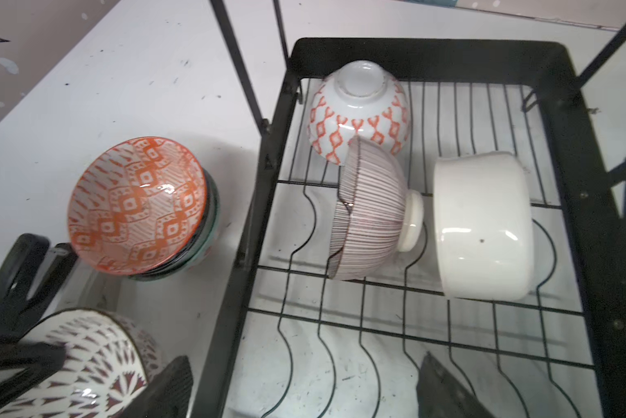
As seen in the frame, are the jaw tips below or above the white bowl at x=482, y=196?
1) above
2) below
2
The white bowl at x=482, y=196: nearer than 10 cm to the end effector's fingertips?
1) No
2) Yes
1
